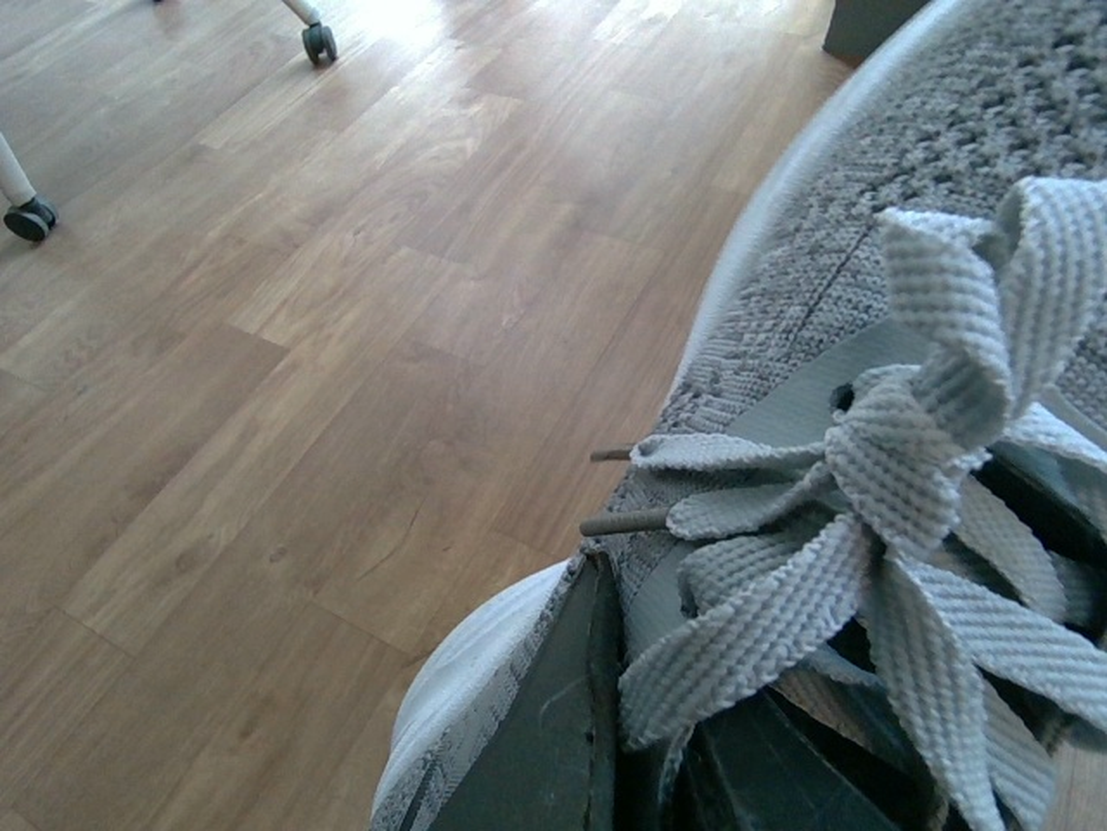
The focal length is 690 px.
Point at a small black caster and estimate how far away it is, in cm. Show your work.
Pixel: (31, 220)
Endpoints: (18, 236), (43, 199)
Apparent size = √((43 - 18)² + (236 - 199)²) = 45 px
Actual size ≈ 6.1 cm
Depth = focal length · actual size / apparent size = 690 · 6.1 / 45 = 93.5 cm
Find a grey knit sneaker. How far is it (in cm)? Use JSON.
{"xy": [877, 572], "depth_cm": 6.7}
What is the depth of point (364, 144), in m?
0.997
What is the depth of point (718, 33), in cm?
108.2
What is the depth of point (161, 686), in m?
0.573
